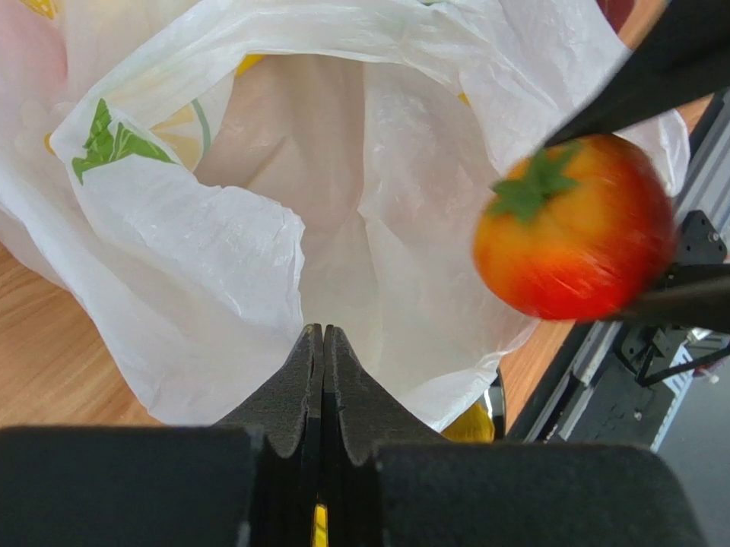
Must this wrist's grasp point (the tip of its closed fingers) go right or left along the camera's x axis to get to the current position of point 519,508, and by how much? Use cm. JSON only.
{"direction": "right", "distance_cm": 2.3}

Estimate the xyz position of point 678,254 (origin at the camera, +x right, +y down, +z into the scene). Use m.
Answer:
(0.326, -0.019, 0.539)

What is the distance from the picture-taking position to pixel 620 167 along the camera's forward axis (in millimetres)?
183

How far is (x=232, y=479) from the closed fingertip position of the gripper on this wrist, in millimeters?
117

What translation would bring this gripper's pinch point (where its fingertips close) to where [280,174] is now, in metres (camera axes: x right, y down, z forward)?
(-0.045, -0.088, 0.184)

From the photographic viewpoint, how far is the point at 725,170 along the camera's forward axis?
1.964 feet

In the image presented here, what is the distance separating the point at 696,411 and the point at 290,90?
532mm

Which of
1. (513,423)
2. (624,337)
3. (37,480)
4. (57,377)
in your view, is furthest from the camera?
(624,337)

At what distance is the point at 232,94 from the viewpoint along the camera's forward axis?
1.059 ft

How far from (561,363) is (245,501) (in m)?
0.485

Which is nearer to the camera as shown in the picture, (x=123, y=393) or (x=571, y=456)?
(x=571, y=456)

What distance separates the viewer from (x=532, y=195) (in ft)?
0.628

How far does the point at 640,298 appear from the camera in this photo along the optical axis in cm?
18.8

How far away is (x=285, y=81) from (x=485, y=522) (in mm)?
342

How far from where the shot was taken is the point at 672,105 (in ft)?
0.617

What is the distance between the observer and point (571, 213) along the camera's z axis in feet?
0.597

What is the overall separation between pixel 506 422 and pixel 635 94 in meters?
0.318

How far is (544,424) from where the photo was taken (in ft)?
1.514

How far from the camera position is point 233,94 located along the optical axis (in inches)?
12.72

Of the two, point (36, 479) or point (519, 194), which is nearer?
point (36, 479)

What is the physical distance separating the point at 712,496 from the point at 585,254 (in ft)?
1.763

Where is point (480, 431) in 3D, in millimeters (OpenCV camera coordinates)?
(78, 107, 341)

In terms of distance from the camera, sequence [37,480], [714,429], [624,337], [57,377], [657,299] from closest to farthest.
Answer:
[37,480]
[657,299]
[57,377]
[624,337]
[714,429]

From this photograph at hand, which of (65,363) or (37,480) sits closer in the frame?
(37,480)

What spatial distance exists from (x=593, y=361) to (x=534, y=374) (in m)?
0.076

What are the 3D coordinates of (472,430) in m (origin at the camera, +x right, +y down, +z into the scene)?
(0.073, 0.108, 0.345)

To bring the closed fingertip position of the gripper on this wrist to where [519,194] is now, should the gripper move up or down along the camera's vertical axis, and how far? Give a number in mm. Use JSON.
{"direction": "up", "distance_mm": 51}
